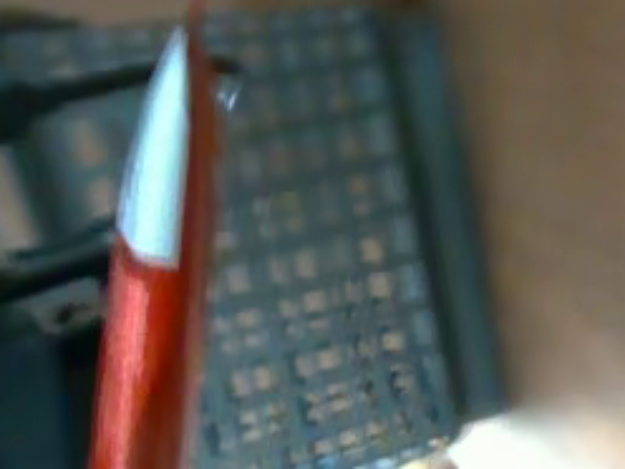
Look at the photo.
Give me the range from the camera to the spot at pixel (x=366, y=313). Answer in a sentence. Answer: The spot at pixel (x=366, y=313) sits 59cm from the camera.
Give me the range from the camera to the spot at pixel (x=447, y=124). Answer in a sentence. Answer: The spot at pixel (x=447, y=124) sits 55cm from the camera.
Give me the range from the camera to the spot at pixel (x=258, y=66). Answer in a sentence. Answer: The spot at pixel (x=258, y=66) sits 55cm from the camera.
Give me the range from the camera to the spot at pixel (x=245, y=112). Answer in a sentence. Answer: The spot at pixel (x=245, y=112) sits 55cm from the camera.
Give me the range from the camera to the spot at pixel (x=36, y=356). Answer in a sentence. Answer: The spot at pixel (x=36, y=356) sits 18cm from the camera.
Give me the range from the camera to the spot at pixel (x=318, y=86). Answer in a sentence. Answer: The spot at pixel (x=318, y=86) sits 56cm from the camera.
